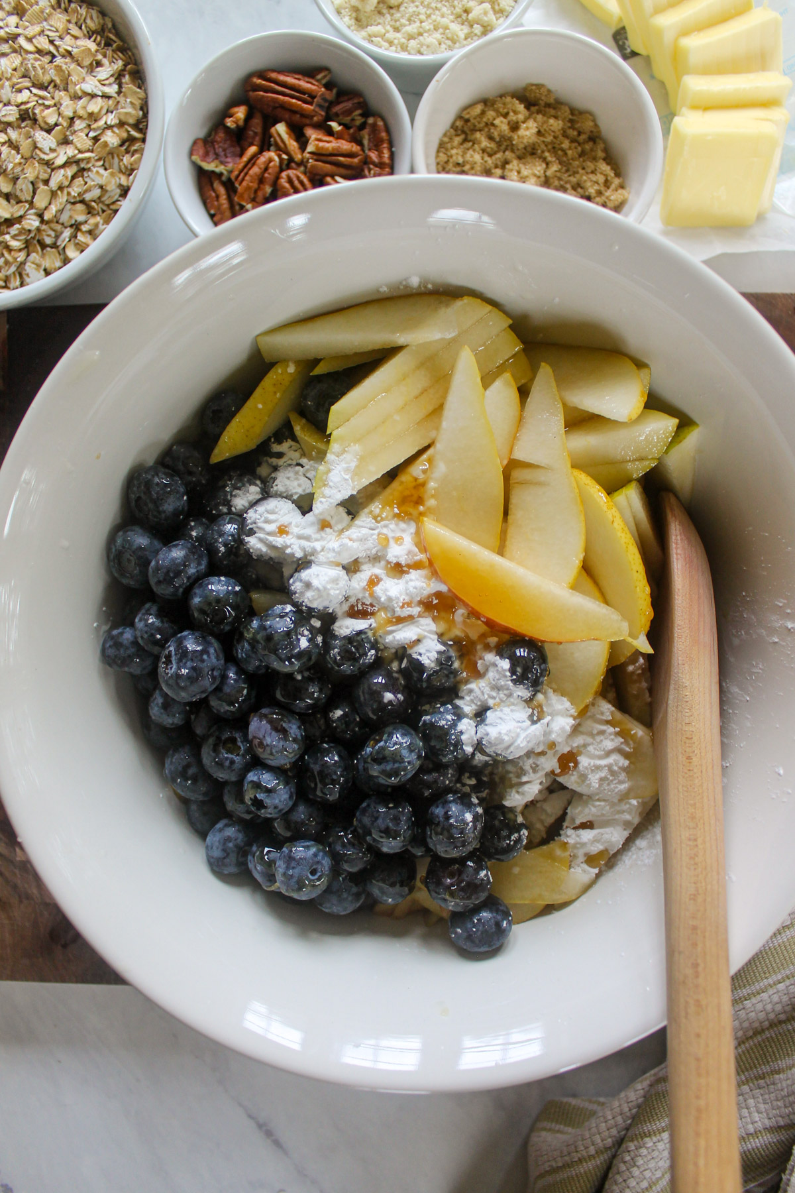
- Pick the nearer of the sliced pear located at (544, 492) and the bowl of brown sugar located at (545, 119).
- the sliced pear
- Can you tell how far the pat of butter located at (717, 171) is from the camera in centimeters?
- 39.5 cm
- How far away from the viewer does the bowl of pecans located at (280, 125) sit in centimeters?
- 40.2 cm
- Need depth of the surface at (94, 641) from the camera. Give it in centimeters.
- 33.1 cm
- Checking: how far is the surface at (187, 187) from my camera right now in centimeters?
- 39.4 cm
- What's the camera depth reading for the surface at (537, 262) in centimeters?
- 31.3 cm
